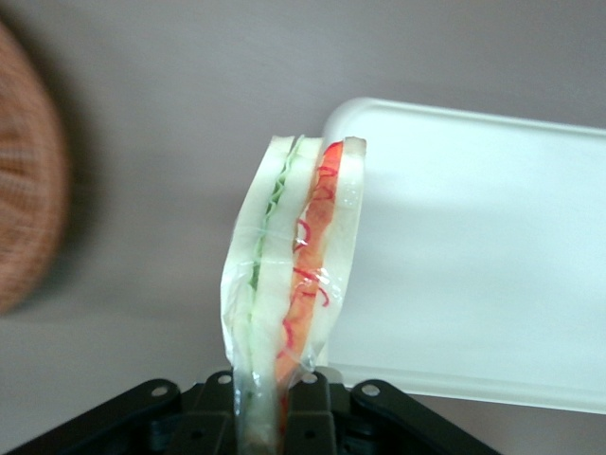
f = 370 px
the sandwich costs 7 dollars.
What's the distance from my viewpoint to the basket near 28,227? 28 centimetres
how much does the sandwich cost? 7 dollars
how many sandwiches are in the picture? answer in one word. one
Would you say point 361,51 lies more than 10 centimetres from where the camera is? yep
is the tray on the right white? yes, the tray on the right is white.
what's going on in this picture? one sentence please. a black gripper is holding a wrapped sandwich over a grey surface, with a white tray on the right and part of a round brown woven item on the left.
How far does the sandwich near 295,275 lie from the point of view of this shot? 13 centimetres
